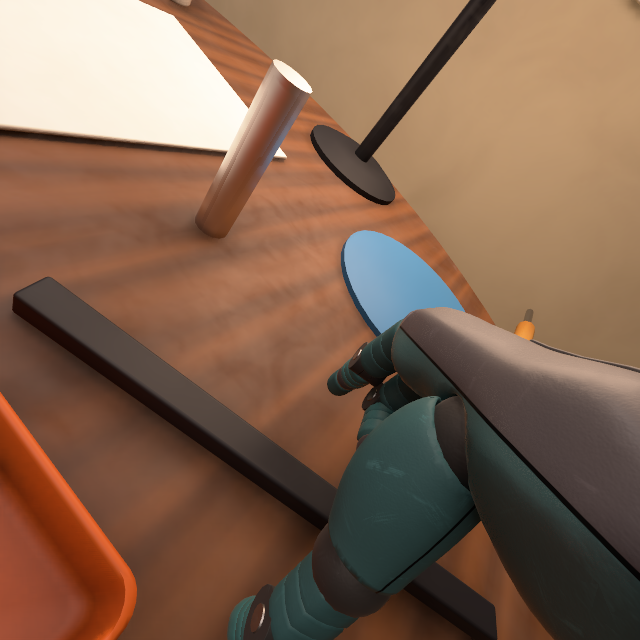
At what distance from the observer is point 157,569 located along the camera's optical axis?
137 millimetres

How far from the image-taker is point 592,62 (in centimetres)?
105.7

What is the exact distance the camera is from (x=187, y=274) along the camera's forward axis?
229 mm

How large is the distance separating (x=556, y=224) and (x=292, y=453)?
4.599ft

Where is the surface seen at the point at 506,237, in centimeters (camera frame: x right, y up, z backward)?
(70.4, 31.1, -133.2)

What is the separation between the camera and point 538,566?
5.3cm

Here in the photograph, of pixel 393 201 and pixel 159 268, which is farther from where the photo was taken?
pixel 393 201

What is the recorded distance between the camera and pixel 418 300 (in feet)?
1.281

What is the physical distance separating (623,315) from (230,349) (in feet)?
4.952

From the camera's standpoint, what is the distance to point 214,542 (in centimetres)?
15.3

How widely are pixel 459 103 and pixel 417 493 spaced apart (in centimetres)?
151.4

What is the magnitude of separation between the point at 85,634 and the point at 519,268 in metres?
1.522

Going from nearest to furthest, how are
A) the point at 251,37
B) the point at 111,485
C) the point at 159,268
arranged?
the point at 111,485 < the point at 159,268 < the point at 251,37

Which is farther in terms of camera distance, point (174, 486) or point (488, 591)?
point (488, 591)

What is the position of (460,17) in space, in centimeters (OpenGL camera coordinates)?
(16.3, 35.0, -40.9)

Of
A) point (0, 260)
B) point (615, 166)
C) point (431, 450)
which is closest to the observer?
point (431, 450)

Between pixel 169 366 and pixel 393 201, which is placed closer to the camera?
pixel 169 366

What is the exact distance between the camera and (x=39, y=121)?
21.9 centimetres

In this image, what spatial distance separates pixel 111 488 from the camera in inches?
5.62

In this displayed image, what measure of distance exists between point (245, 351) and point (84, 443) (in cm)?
9.6

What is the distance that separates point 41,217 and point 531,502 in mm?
243

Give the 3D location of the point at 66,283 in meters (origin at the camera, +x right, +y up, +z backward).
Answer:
(-0.128, 0.018, -0.179)

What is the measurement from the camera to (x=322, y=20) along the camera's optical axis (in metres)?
1.395
